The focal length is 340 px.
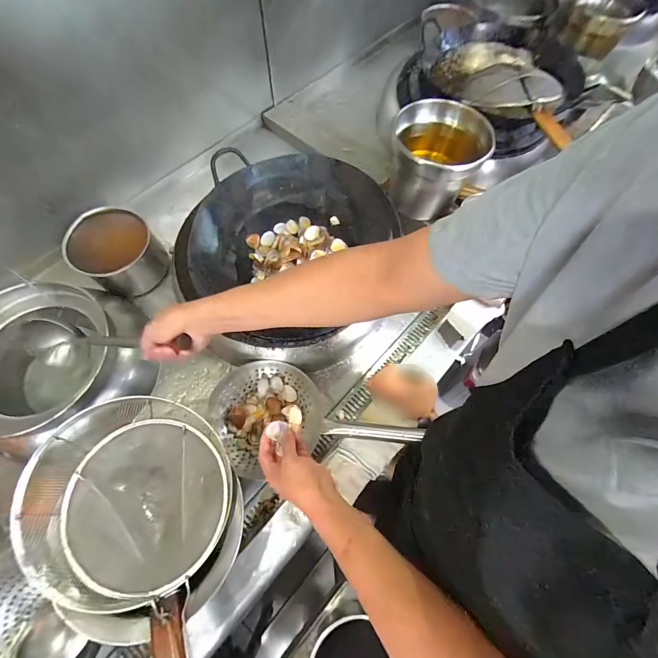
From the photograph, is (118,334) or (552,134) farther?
(552,134)

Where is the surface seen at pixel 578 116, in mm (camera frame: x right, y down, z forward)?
(874, -741, 1189)

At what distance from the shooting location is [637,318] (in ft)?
0.65

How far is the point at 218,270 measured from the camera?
2.374ft

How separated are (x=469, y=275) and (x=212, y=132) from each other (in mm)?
1239

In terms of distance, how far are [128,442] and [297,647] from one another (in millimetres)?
470

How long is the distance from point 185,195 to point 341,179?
554 millimetres

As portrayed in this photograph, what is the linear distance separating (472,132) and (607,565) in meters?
0.88

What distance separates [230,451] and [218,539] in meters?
0.17

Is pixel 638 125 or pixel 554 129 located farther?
pixel 554 129

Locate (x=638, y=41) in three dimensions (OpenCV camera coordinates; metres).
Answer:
(1.278, -1.185, 1.403)

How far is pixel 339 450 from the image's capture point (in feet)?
2.21

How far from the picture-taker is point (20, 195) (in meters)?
1.01

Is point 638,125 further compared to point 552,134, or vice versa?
point 552,134

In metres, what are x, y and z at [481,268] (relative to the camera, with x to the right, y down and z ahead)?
(0.131, -0.052, 0.293)

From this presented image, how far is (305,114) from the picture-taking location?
115.8 centimetres

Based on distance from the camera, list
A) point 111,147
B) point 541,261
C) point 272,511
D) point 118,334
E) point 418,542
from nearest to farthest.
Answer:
point 541,261, point 418,542, point 272,511, point 118,334, point 111,147

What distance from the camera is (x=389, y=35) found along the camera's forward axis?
1.33 m

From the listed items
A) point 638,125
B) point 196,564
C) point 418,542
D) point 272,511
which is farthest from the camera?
point 272,511

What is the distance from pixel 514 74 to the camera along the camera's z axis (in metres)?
0.92

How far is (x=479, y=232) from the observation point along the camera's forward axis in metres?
0.28

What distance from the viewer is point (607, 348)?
0.21 meters

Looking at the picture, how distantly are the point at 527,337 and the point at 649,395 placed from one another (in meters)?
0.11
